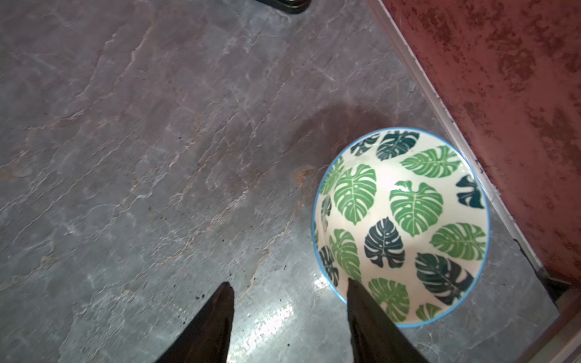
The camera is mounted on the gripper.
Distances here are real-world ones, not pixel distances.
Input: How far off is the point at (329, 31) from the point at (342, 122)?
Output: 3.2 in.
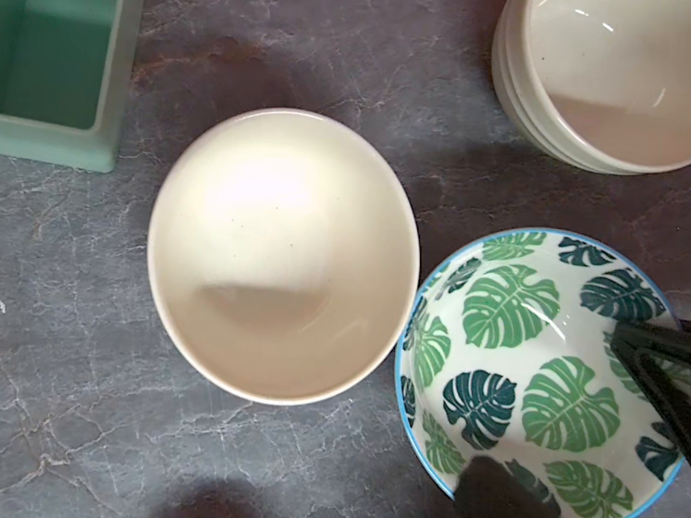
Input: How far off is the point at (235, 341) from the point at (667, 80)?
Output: 10.2 in.
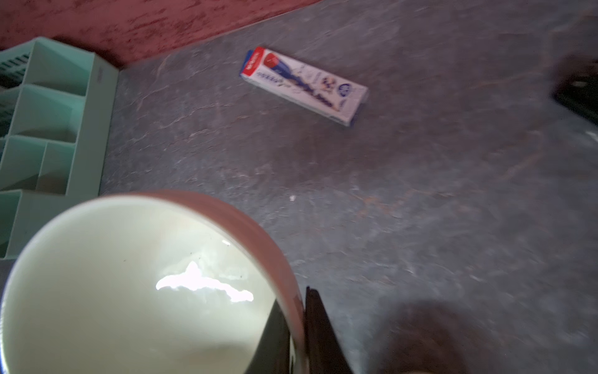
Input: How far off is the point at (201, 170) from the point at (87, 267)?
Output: 9.3 in.
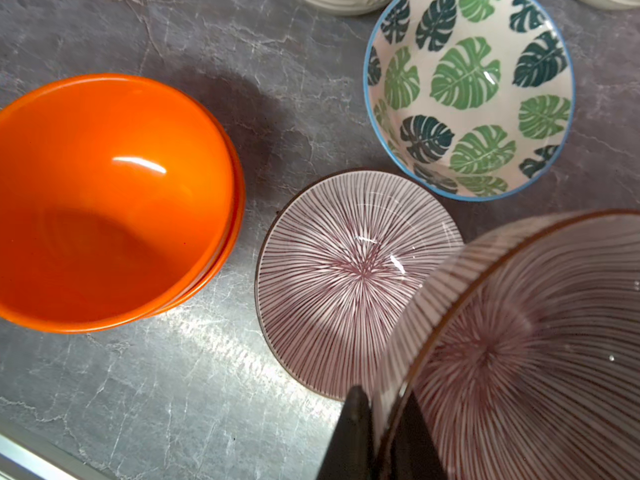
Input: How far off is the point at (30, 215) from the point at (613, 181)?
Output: 14.2 in.
